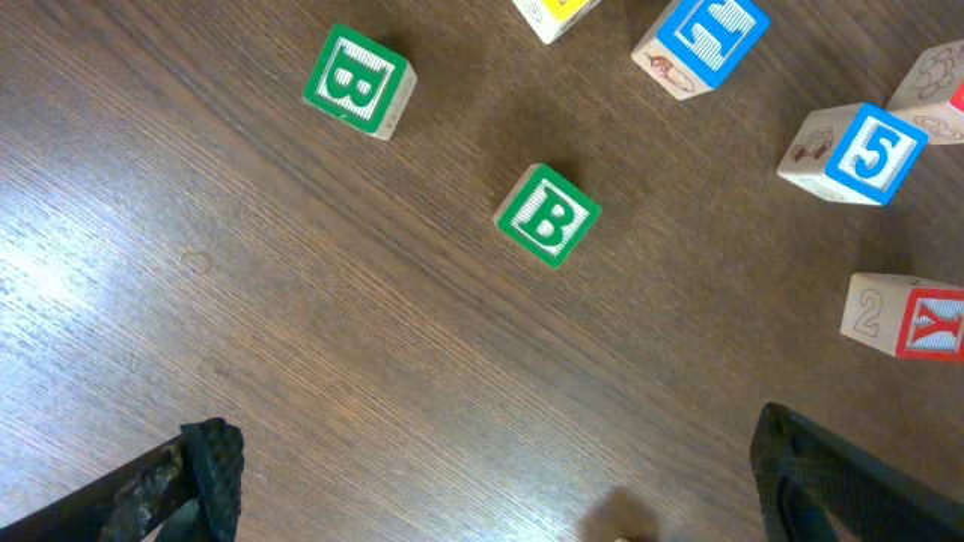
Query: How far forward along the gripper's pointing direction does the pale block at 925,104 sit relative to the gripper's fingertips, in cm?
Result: 12.9 cm.
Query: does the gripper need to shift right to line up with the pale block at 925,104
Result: Yes.
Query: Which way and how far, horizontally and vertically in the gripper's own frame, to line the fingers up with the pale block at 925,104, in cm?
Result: Right 17.4 cm / up 4.7 cm.
